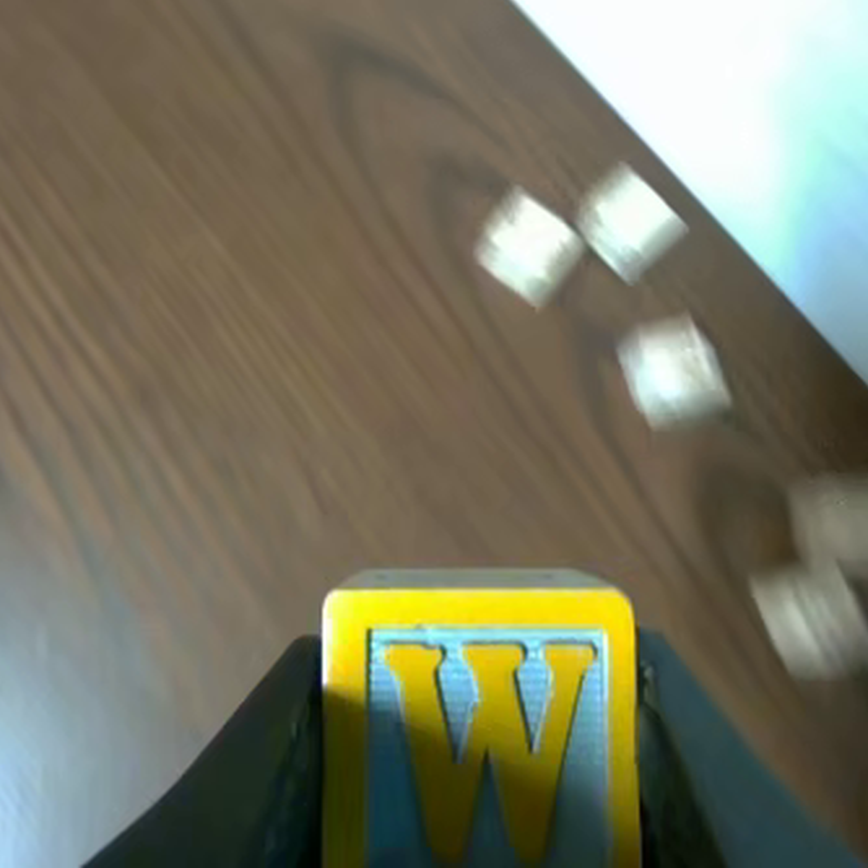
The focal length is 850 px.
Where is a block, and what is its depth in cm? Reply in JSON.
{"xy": [476, 656], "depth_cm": 8.3}
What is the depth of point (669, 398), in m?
0.389
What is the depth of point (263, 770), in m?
0.068
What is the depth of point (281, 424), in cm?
38.1
